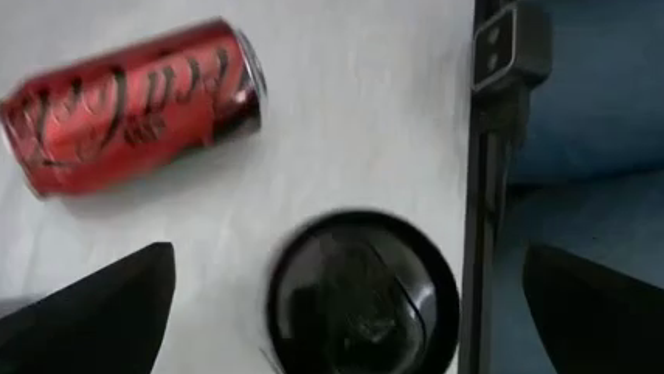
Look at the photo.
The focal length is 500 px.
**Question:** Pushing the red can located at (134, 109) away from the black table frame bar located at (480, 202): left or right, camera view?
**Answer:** left

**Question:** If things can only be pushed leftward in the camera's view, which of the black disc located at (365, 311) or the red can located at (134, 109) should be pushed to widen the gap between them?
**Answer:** the red can

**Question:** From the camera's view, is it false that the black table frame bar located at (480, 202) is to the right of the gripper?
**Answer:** no

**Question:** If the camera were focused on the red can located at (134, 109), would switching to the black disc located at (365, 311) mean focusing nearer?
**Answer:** yes

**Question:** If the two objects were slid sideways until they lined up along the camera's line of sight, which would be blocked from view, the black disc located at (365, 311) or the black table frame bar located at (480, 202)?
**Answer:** the black table frame bar

